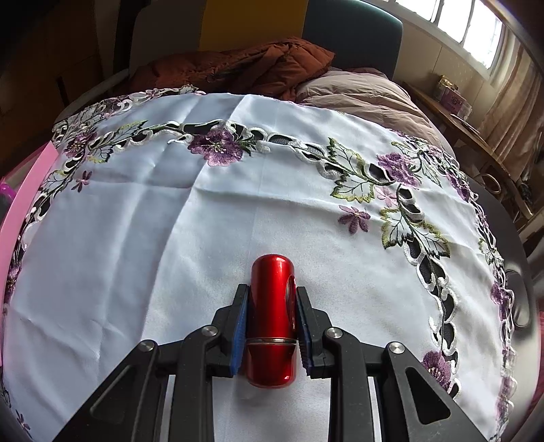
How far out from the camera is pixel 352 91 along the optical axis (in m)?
0.36

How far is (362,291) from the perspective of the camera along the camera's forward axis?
0.13 metres

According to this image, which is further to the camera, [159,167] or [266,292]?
[159,167]

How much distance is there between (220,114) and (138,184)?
0.14m

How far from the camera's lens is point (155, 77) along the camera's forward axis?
0.39 meters

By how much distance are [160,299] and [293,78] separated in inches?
20.25

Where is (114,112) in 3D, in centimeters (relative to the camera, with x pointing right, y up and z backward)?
(-26.2, 21.1, -22.7)

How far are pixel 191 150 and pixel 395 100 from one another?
45.6 centimetres

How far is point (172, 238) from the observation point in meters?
0.13

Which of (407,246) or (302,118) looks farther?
(302,118)

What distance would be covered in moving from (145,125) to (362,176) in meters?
0.26

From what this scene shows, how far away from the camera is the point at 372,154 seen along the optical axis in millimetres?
217

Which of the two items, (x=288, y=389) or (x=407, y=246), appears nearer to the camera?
(x=288, y=389)

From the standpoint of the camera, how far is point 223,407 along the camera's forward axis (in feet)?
0.27

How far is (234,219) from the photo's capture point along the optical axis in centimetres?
14.7

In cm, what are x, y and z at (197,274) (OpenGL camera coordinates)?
(-4.5, -2.3, -12.2)

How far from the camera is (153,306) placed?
0.350 ft

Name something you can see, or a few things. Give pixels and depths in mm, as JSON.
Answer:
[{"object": "glossy red capsule", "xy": [270, 306], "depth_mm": 101}, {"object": "white embroidered cloth", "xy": [135, 238], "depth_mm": 128}]
